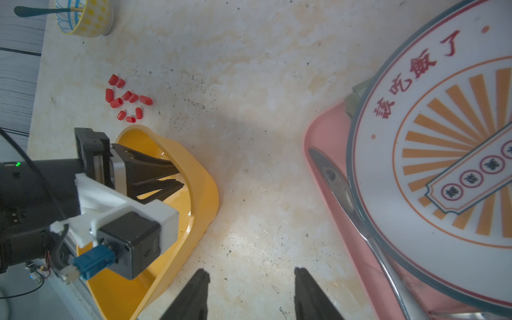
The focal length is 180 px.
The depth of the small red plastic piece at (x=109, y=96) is 13.7 inches.
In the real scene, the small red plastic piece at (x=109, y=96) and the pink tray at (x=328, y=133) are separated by 15.9 inches, point to point.
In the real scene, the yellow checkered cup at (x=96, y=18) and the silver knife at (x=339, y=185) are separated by 18.5 inches, point to point.
